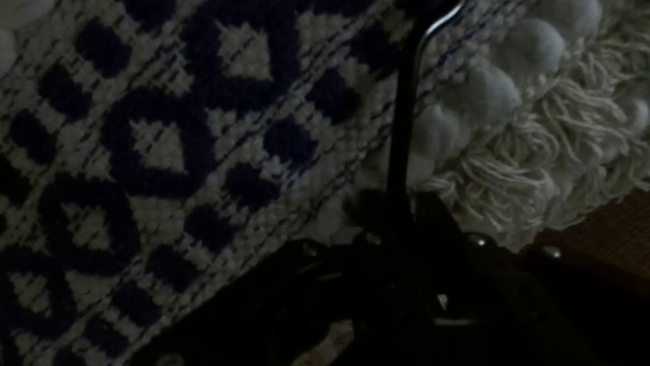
**Question:** Range to pixel (248, 266)?
**Answer:** That's 6.4 inches.

**Question:** Range to pixel (267, 49)?
**Answer:** That's 5.8 inches.

**Question:** Range to pixel (364, 130)?
**Answer:** That's 6.1 inches.

**Question:** Range to pixel (76, 104)?
**Answer:** That's 6.0 inches.

**Question:** Range to pixel (643, 221)?
**Answer:** That's 11.4 inches.

**Question:** Range to pixel (296, 58)?
**Answer:** That's 5.8 inches.

**Question:** Pixel (425, 147) — depth?
**Answer:** Maybe 6.1 inches.

**Question:** distance from pixel (425, 147) to pixel (76, 104)?
**Answer:** Somewhere around 4.8 inches.

